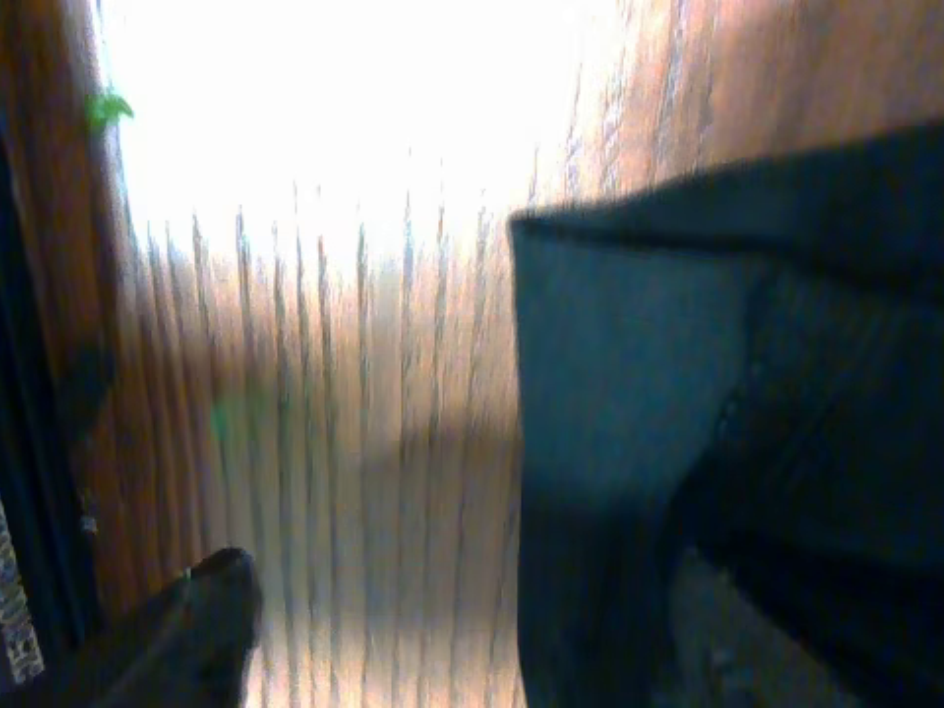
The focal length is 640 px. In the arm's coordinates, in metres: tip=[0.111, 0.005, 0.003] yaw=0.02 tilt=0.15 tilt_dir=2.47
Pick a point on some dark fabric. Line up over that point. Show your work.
Dark fabric: pixel (797, 412)
Where the gripper would land: (476, 507)
Error right in the picture ~ 0.046 m
Error up in the picture ~ 0.027 m
Picture right, in the arm's axes = (cos(yaw), sin(yaw)) = (cos(0.02), sin(0.02)) = (1.000, 0.020)
Picture up, in the arm's axes = (-sin(yaw), cos(yaw)) = (-0.020, 1.000)
Move = error right * picture right + error up * picture up = 0.046 * (1.000, 0.020) + 0.027 * (-0.020, 1.000) = (0.045, 0.028) m
Target = tip + move = (0.111, 0.005) + (0.045, 0.028) = (0.156, 0.033) m
Length of the move = sqrt(0.045**2 + 0.028**2) = 0.053 m
Lined up to begin with (within 0.02 m)? 0.053 >= 0.02, so no
